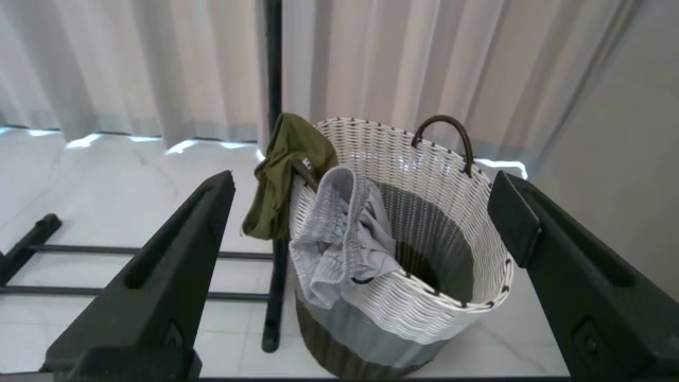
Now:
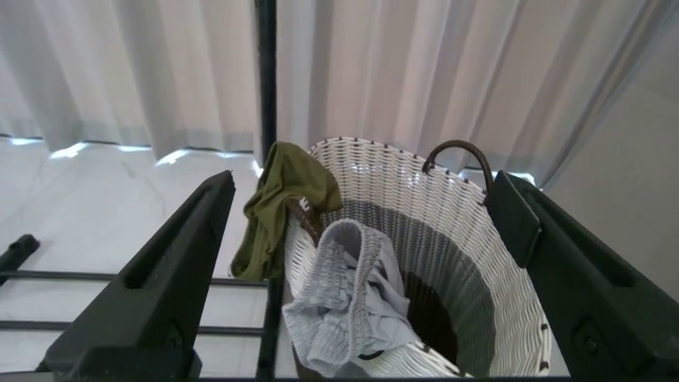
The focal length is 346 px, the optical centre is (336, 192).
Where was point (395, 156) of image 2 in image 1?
[387, 133]
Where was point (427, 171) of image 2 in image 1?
[415, 145]
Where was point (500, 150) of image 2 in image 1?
[491, 139]
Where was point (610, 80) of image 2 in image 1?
[593, 71]
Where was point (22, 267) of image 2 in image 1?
[48, 242]
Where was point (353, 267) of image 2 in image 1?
[347, 210]
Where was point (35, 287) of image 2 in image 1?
[60, 259]
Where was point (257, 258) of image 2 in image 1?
[265, 216]
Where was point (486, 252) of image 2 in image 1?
[467, 214]
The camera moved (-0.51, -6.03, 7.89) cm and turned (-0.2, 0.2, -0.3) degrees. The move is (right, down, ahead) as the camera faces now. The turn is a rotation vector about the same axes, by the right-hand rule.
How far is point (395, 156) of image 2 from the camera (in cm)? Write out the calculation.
Same point in image 1: (387, 133)
Lens distortion: small
With the camera's turn undone = (387, 133) rotated by (0.2, -0.2, 0.3) degrees = (386, 132)
Disparity in y = 132 - 156 = -24 px
Pixels from centre = 132 - 192 = -60 px
Depth = (focal length * move down - pixels from centre * move ahead) / disparity = (346 * (-6.03) - (-60) * 7.89) / (-24) = (-2086.38 - (-473.4)) / (-24) = -1612.98 / (-24) = 67.2 cm
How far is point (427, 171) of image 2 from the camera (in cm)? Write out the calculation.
Same point in image 1: (415, 145)
Lens distortion: small
With the camera's turn undone = (415, 145) rotated by (0.2, -0.2, 0.3) degrees = (414, 144)
Disparity in y = 144 - 171 = -27 px
Pixels from centre = 144 - 192 = -48 px
Depth = (focal length * move down - pixels from centre * move ahead) / disparity = (346 * (-6.03) - (-48) * 7.89) / (-27) = (-2086.38 - (-378.72)) / (-27) = -1707.66 / (-27) = 63.2 cm
